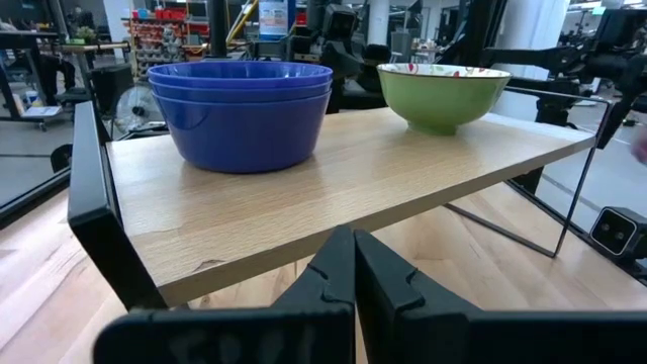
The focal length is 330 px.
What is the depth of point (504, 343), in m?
0.04
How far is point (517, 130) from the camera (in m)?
0.34
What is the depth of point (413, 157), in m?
0.24
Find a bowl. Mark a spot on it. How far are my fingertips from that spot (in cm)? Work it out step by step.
Where the fingertips would meet: pixel (356, 242), depth ≈ 11.0 cm
Bowl: pixel (443, 93), depth ≈ 26.4 cm
Forward = object depth - fingertip depth = 26.4 - 11.0 = 15.4 cm
Right of the fingertips ≈ 8.5 cm
Down from the fingertips ≈ -9.3 cm
Distance = √(forward² + right² + down²) = √(15.4² + 8.5² + (-9.3)²) = 19.9 cm
